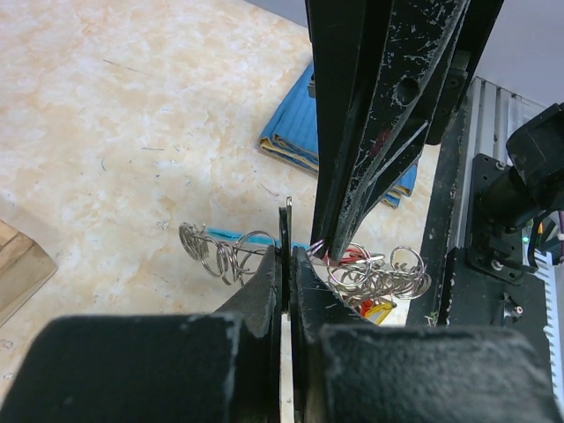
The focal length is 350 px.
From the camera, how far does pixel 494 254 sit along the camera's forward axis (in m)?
0.396

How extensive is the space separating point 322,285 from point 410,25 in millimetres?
80

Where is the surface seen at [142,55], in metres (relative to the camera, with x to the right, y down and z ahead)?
(-0.200, -0.217, 0.474)

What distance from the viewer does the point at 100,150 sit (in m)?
0.379

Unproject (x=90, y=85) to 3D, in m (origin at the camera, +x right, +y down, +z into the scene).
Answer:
(-0.245, -0.157, 0.425)

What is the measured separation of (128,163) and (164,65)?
6.94 inches

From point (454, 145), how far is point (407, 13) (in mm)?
499

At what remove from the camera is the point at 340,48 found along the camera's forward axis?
112 millimetres

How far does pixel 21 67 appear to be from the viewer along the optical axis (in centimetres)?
41.7

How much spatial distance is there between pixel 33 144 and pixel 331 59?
1.246 feet

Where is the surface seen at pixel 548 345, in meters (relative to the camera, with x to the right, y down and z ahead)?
(0.279, 0.142, 0.363)

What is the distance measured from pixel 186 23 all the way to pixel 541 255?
60.3 cm

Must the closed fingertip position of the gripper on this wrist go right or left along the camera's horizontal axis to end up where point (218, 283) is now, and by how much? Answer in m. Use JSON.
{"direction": "left", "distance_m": 0.066}

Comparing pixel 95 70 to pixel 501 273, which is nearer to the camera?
pixel 501 273

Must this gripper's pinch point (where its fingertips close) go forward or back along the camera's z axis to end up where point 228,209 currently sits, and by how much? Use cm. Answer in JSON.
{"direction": "forward", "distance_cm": 22.5}

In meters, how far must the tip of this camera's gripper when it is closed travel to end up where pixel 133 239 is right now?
0.238

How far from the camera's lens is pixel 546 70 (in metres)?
0.576

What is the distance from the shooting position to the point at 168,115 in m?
0.426

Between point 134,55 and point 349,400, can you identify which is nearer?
point 349,400

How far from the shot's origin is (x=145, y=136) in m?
0.402

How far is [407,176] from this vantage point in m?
0.419

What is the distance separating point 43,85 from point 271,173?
0.965ft

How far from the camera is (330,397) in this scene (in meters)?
0.032

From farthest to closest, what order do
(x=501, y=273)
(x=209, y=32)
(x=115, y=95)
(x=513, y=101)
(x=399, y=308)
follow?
(x=513, y=101) → (x=209, y=32) → (x=115, y=95) → (x=501, y=273) → (x=399, y=308)

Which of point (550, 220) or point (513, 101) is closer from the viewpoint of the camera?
point (550, 220)

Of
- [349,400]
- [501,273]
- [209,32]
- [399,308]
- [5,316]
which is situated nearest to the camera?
[349,400]

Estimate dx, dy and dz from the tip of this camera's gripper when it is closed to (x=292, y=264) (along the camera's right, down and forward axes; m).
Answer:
(0.001, 0.000, -0.027)
